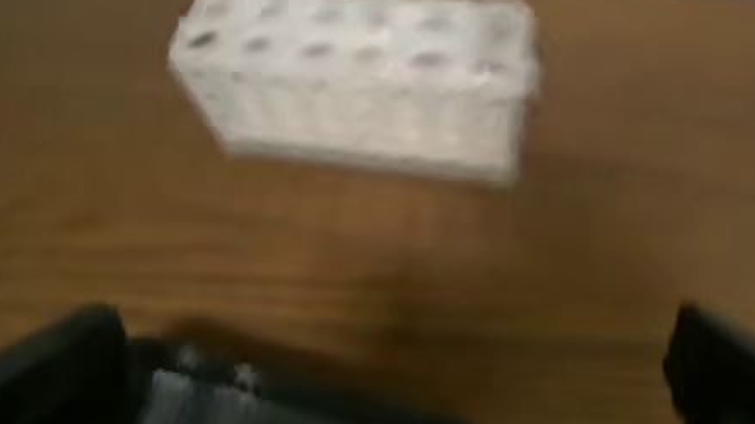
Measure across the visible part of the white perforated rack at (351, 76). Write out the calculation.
Actual size ≈ 18.2 cm
Opposite edges: (172, 58), (531, 89)
Apparent size = √((531 − 172)² + (89 − 58)²) = 360 px
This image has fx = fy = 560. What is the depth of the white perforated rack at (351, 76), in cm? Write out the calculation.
Distance = focal length × actual size / apparent size = 560 × 18.2 / 360 = 28.3 cm
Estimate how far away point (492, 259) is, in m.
0.309
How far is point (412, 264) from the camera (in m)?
0.311
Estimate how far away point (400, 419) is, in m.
0.240
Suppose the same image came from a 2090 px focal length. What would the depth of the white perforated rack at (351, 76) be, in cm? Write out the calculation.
Distance = focal length × actual size / apparent size = 2090 × 18.2 / 360 = 105.7 cm
